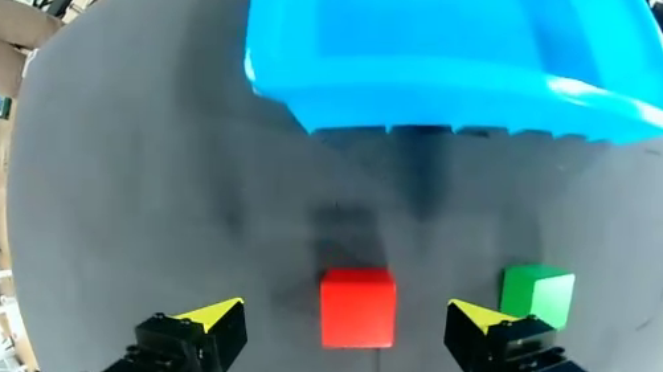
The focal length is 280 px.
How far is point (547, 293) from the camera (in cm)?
9.9
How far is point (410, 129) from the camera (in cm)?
13.1
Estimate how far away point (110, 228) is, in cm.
13.9
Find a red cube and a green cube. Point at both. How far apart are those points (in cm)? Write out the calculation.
Red cube: pixel (357, 306), depth ≈ 10.4 cm
Green cube: pixel (537, 291), depth ≈ 10.0 cm
Gap across the image ≈ 8.3 cm
Depth gap = 10.4 - 10.0 = 0.4 cm
Total distance = √(gap across the image² + depth gap²) = √(8.3² + 0.4²) = 8.3 cm
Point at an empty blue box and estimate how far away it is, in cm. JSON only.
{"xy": [438, 11], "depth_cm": 12.7}
